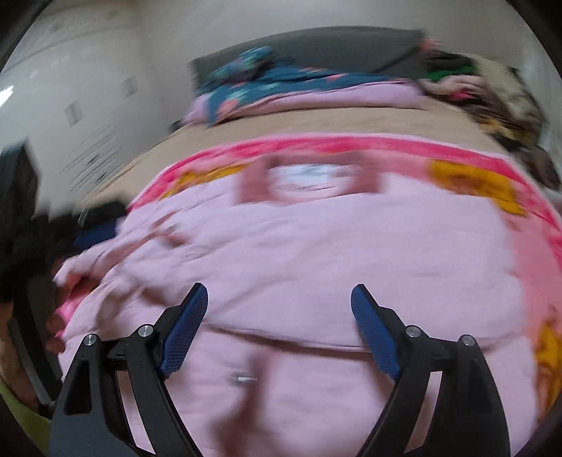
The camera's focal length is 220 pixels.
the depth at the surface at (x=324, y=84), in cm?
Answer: 95.2 cm
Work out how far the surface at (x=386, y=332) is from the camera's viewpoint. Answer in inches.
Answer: 2.8 in
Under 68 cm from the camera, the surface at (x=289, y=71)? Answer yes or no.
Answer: no
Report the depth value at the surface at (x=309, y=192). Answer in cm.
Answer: 32.2 cm
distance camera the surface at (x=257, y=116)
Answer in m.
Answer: 1.042 m
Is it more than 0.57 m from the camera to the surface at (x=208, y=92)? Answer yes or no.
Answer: yes
